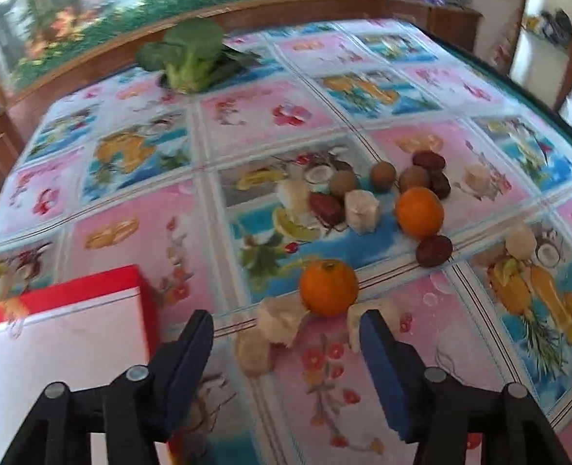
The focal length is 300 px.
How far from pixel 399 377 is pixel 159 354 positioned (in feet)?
0.23

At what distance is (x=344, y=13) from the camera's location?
102.8cm

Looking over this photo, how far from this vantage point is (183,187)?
232 millimetres

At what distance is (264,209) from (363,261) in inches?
3.10

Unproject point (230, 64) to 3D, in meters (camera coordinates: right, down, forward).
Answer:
(-0.070, -0.212, 0.331)

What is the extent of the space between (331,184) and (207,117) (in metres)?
0.17

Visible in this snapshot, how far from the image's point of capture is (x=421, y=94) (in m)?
0.31

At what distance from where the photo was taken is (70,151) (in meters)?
0.30

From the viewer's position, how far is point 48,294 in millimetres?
147

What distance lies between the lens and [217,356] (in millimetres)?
150

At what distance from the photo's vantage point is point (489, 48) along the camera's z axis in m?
1.03

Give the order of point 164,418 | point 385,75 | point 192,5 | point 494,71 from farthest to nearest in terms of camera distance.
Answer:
1. point 192,5
2. point 494,71
3. point 385,75
4. point 164,418

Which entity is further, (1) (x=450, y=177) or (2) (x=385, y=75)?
(2) (x=385, y=75)

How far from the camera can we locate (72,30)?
71.7 cm

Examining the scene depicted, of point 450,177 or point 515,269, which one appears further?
point 450,177

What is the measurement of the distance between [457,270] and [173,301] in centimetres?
18.2

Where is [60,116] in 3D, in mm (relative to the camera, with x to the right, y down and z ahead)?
(-384, -202, 374)
